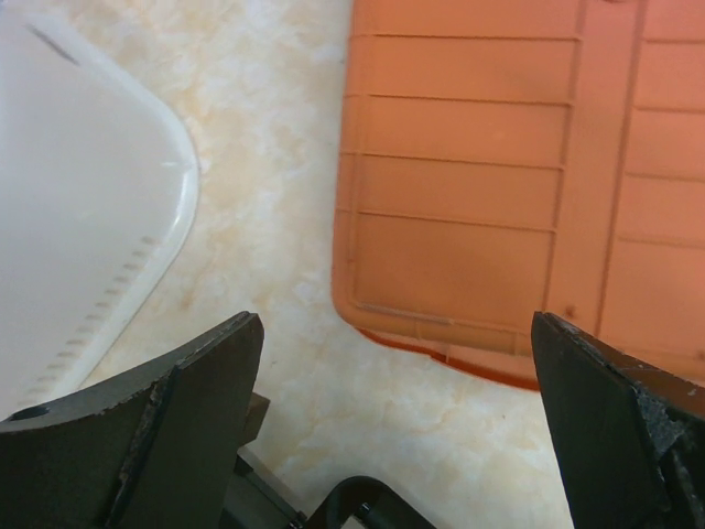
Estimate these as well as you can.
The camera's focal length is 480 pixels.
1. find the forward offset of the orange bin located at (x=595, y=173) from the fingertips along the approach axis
Approximately 7.7cm.
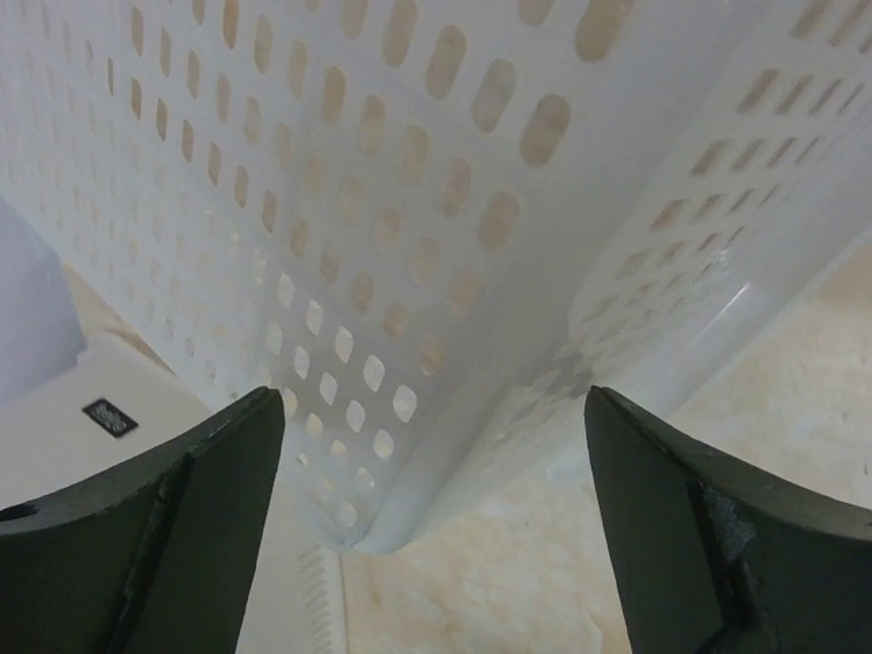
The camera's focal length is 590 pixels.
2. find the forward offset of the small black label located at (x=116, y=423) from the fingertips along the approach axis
Approximately 11.1cm.
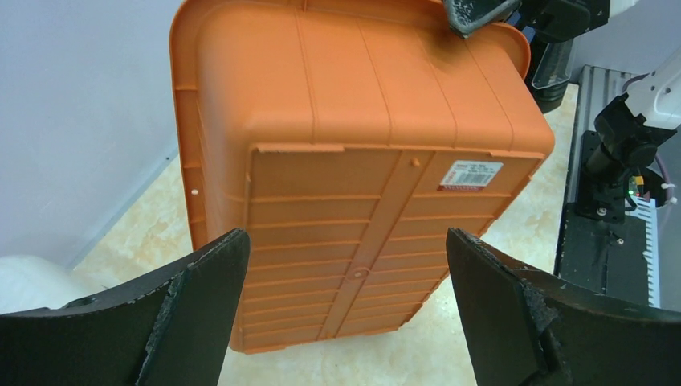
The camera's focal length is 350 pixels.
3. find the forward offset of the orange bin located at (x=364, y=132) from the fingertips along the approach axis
Approximately 6.1cm.
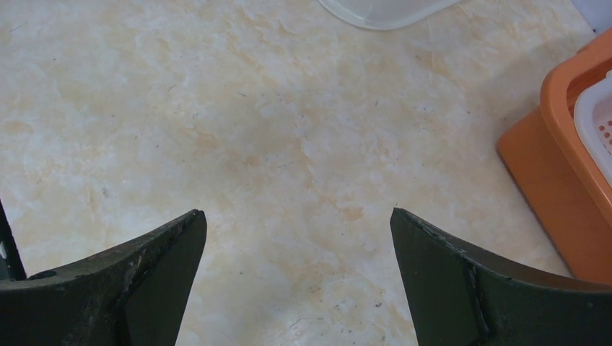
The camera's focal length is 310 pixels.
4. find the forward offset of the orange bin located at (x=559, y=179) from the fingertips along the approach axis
Approximately 9.5cm.
